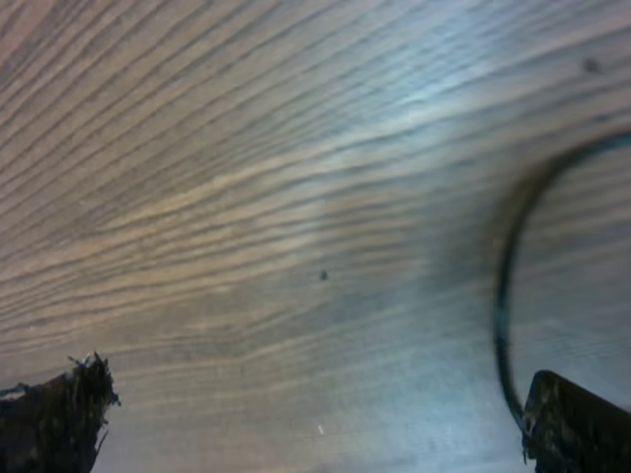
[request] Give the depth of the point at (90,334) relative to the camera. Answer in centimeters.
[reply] 26.6 cm, roughly.
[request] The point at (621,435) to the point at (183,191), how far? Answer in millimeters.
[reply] Roughly 198 mm in a straight line.
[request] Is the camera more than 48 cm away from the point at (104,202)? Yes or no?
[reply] No.
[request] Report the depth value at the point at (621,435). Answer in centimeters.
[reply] 6.6 cm from the camera.
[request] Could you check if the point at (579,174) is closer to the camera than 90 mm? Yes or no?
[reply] No.
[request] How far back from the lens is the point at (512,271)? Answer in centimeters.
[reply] About 17.5 cm.
